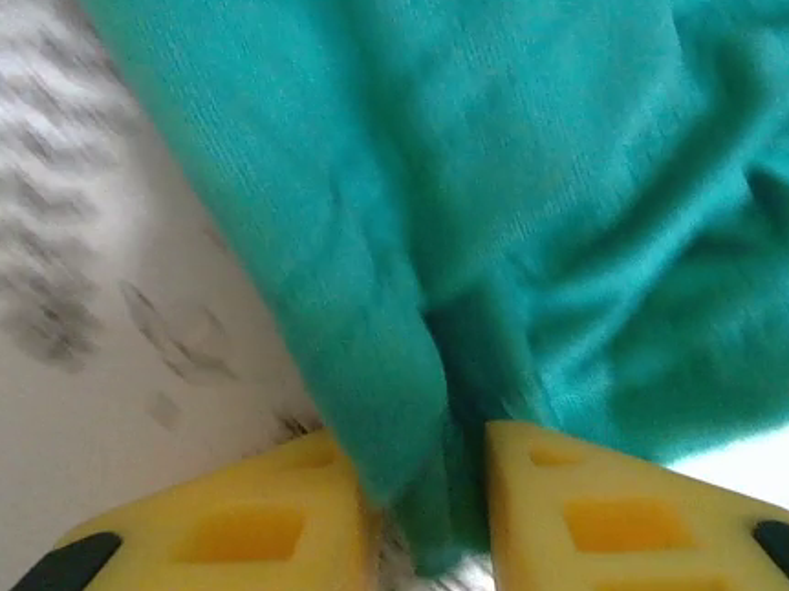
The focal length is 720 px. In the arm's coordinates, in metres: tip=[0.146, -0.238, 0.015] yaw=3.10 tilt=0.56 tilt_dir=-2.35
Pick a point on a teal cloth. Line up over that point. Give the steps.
Teal cloth: pixel (570, 74)
Spot straight below the gripper: (437, 454)
Gap right in the image ≈ 0.020 m
Gap up in the image ≈ 0.051 m
Image right, in the arm's axes = (cos(yaw), sin(yaw)) = (cos(3.10), sin(3.10)) = (-0.999, 0.042)
Image up, in the arm's axes = (-sin(yaw), cos(yaw)) = (-0.042, -0.999)
Move = gap right × image right + gap up × image up = 0.020 × (-0.999, 0.042) + 0.051 × (-0.042, -0.999) = (-0.022, -0.050) m
Target = tip + move = (0.146, -0.238) + (-0.022, -0.050) = (0.124, -0.288) m
Distance to move = √((-0.022)² + (-0.050)²) = 0.055 m
Lined up to begin with (within 0.02 m)? 0.055 ≥ 0.02, so no
